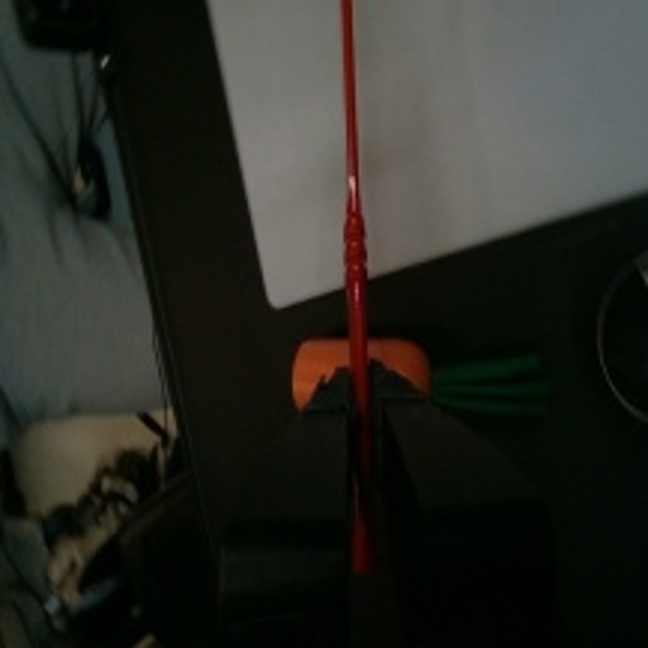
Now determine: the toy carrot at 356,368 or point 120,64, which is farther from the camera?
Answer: point 120,64
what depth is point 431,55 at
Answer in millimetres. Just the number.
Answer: 233
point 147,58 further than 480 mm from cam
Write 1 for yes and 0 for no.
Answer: 0
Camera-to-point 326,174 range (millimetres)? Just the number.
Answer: 272
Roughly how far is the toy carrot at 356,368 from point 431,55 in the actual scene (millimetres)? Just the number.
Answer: 164
